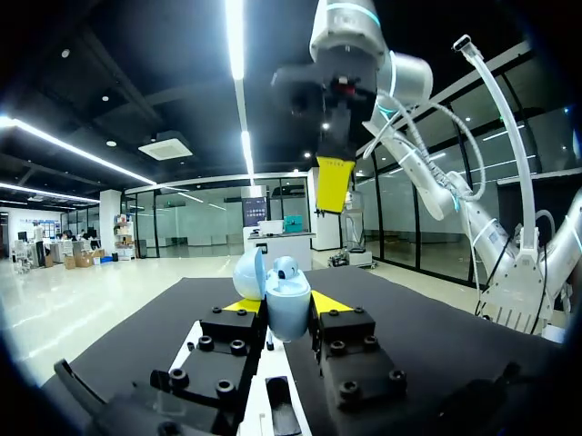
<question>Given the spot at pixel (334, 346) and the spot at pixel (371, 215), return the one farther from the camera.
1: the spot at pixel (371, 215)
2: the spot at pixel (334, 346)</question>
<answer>1</answer>
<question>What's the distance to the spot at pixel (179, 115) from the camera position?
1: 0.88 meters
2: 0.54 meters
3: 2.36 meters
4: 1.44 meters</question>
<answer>3</answer>
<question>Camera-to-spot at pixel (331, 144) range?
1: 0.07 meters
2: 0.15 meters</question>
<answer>2</answer>
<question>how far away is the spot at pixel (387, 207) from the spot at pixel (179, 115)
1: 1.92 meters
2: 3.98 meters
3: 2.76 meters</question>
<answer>2</answer>
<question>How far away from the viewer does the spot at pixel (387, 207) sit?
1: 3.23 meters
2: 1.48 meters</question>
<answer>1</answer>
